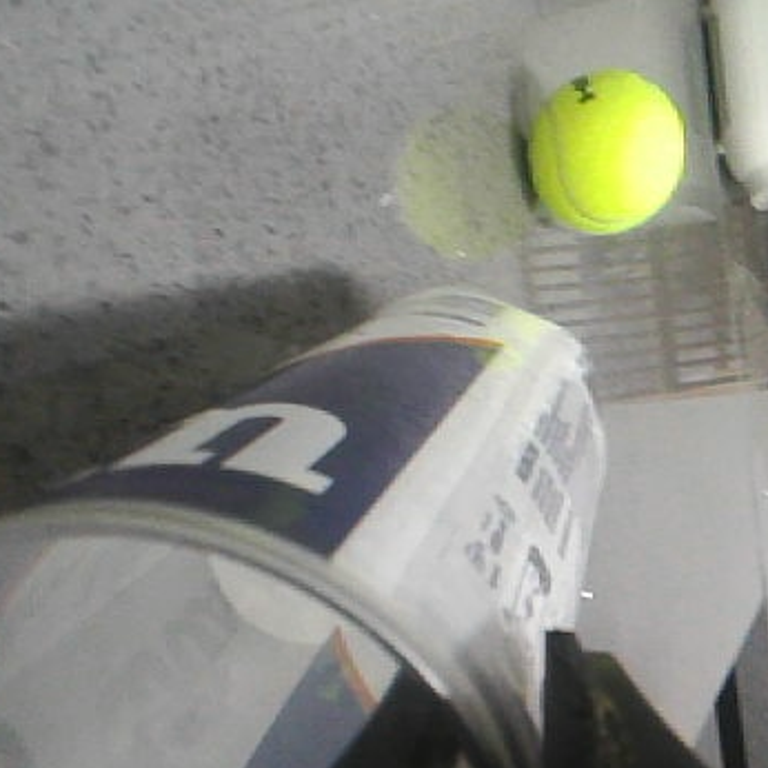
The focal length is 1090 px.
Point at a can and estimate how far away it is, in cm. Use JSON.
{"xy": [83, 700], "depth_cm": 15.9}
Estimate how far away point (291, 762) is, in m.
0.17
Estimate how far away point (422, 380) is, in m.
0.16
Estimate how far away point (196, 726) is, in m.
0.17
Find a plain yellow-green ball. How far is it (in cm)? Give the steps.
Location: (609, 134)
Opposite edges: (607, 69), (607, 231)
Apparent span = 231 - 69 = 162 px
True span ≈ 6.4 cm
Depth = focal length · true span / apparent span = 1090 · 6.4 / 162 = 43.1 cm
